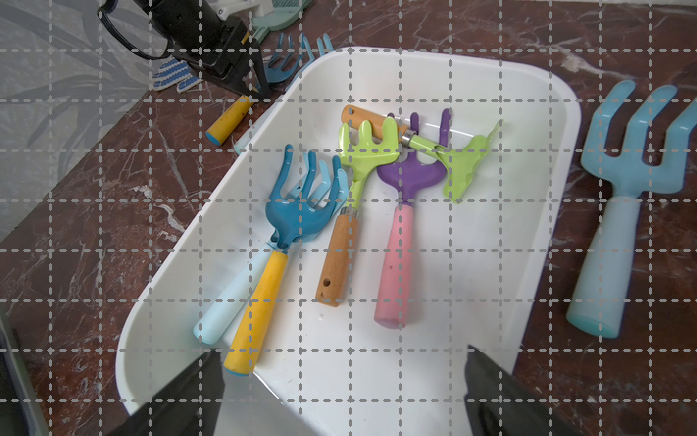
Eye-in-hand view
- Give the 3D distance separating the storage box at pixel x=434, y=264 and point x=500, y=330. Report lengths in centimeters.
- 8.4 cm
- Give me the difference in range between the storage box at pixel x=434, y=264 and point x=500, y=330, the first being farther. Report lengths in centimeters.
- 8.2 cm
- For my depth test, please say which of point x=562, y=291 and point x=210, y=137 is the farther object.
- point x=210, y=137
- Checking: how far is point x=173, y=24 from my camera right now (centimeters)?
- 26.1 cm
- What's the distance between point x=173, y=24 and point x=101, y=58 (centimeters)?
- 38.5 cm
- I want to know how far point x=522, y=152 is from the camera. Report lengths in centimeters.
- 22.9 cm
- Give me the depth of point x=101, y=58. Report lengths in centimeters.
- 48.4 cm
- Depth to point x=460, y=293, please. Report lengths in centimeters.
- 20.4 cm
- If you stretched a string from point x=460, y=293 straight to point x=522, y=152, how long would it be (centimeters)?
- 13.7 cm
